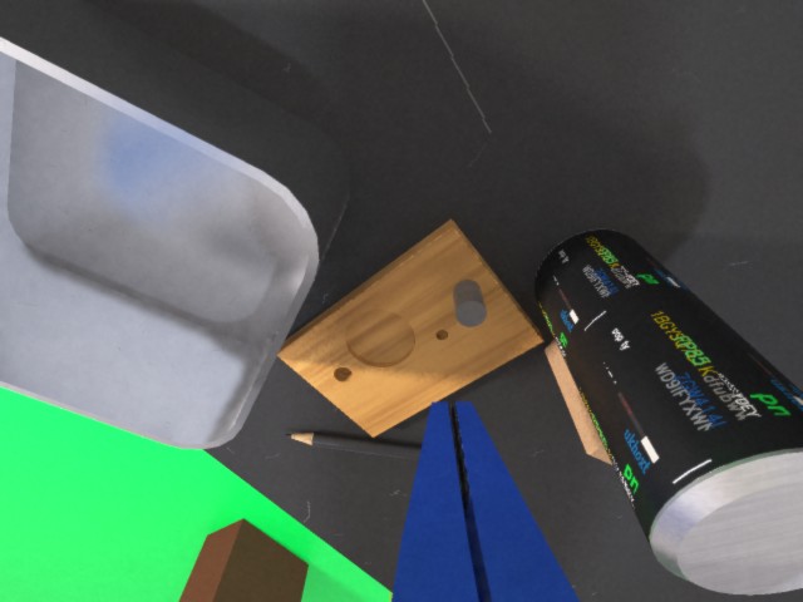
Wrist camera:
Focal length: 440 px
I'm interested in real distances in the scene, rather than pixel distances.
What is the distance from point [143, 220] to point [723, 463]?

Roughly 23.3 cm

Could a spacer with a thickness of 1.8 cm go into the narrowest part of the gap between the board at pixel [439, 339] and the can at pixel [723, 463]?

No

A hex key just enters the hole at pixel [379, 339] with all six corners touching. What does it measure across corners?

Roughly 3.7 cm

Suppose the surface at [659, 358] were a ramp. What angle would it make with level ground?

Roughly 90 degrees

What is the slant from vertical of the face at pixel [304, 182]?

Roughly 0 degrees

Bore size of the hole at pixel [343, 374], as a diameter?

Roughly 1.1 cm

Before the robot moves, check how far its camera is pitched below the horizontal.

Roughly 59 degrees

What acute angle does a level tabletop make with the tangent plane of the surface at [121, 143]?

Roughly 0 degrees

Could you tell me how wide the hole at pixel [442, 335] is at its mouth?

Roughly 0.6 cm

